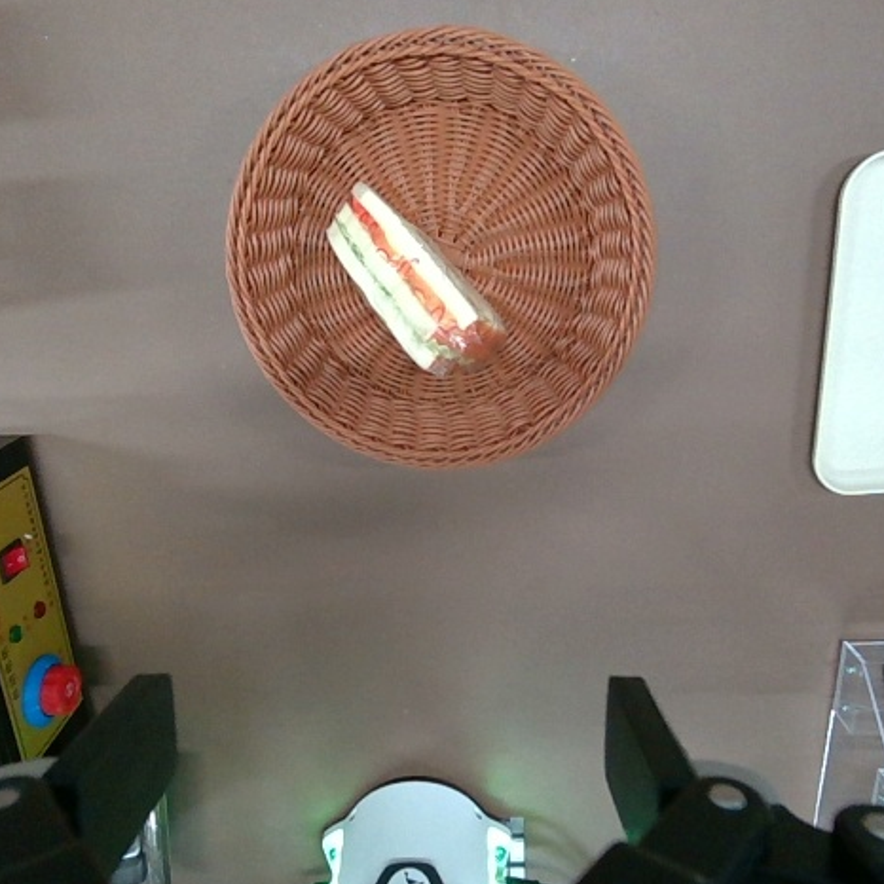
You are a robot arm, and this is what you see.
Q: If one were laid flat on top of the other, which could end up completely hidden from above, the sandwich or the basket at pixel [560, 365]?
(A) the basket (B) the sandwich
A: B
Q: If a lidar swept both from the same distance, which of the basket at pixel [560, 365] or the sandwich would it hit with more beams?
(A) the sandwich (B) the basket
A: B
